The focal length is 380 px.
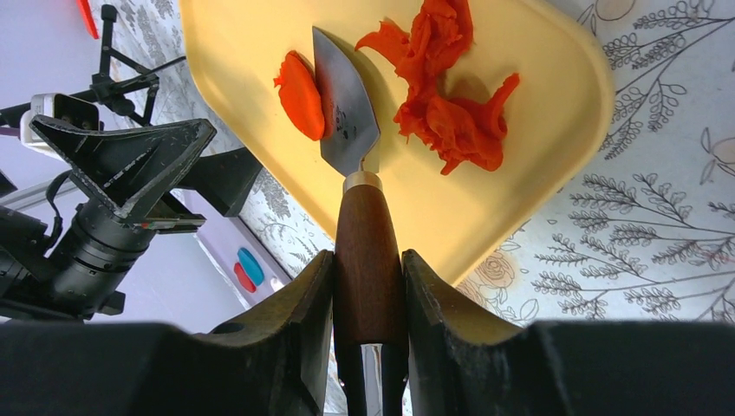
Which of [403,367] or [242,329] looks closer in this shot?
[242,329]

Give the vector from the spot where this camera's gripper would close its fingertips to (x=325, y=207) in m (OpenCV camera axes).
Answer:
(-0.037, -0.022, 0.165)

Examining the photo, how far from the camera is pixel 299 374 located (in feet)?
0.22

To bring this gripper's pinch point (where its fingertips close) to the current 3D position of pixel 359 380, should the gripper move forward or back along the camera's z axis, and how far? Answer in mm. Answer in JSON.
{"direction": "back", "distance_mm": 46}

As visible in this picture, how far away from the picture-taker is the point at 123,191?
252 millimetres

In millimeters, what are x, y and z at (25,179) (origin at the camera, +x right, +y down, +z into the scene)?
(-693, -65, 744)

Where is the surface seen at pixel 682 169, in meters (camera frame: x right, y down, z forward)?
(0.109, -0.015, 0.129)

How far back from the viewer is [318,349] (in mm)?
90

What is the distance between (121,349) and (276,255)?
454 mm

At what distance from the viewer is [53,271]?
30.0 cm

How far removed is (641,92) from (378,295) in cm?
11.3

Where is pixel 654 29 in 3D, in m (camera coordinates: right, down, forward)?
(0.090, -0.058, 0.117)

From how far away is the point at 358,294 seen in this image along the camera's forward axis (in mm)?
119

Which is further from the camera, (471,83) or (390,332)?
(471,83)

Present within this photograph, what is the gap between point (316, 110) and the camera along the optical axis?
0.795 feet

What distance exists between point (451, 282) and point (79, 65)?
0.73 meters

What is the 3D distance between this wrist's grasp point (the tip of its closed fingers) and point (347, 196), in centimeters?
3.0

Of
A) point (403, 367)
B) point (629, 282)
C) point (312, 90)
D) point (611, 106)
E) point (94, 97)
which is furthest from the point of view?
point (94, 97)

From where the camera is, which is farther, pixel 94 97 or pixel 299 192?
pixel 94 97

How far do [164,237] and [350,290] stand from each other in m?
0.88

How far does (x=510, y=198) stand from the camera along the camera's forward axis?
0.600 ft

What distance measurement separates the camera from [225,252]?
0.64 meters

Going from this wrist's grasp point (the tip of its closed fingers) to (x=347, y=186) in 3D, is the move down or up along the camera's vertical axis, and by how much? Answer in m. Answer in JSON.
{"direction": "up", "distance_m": 0.030}

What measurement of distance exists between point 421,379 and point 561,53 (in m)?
0.12

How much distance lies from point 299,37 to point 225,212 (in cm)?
18.6

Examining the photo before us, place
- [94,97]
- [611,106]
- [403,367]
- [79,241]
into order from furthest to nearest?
[94,97] → [79,241] → [611,106] → [403,367]

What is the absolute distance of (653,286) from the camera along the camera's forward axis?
6.13 inches
